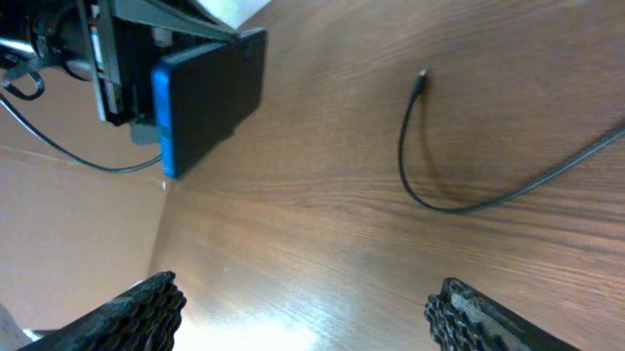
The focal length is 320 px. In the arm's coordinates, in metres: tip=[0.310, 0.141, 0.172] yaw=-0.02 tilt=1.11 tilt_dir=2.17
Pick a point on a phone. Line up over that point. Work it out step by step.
Phone: at (207, 78)
Going straight down, the gripper lands at: (524, 300)
Gap right in the image ≈ -0.095 m
Gap up in the image ≈ 0.133 m
Image right, in the arm's axes = (cos(yaw), sin(yaw)) = (cos(-0.02), sin(-0.02)) = (1.000, -0.020)
Image up, in the arm's axes = (-sin(yaw), cos(yaw)) = (0.020, 1.000)
Move = gap right × image right + gap up × image up = -0.095 × (1.000, -0.020) + 0.133 × (0.020, 1.000) = (-0.092, 0.135) m
Goal = tip + move = (0.310, 0.141) + (-0.092, 0.135) = (0.218, 0.276) m
Length of the move = √((-0.092)² + 0.135²) = 0.163 m
Lined up before the move (within 0.02 m)? 0.163 ≥ 0.02, so no
